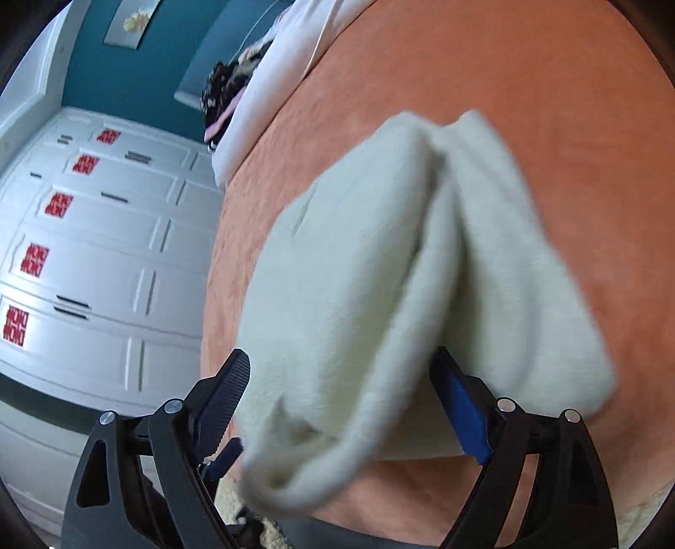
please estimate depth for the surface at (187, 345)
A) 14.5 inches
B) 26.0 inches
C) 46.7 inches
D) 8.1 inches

C)

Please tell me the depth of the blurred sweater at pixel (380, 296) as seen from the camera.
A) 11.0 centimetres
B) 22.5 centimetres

A)

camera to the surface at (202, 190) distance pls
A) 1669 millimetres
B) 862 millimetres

A)

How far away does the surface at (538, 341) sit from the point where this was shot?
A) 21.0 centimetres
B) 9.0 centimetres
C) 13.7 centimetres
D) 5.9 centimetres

B)

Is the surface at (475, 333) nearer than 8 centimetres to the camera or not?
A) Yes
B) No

B)

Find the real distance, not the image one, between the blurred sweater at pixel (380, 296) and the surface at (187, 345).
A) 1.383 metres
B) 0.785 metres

A)

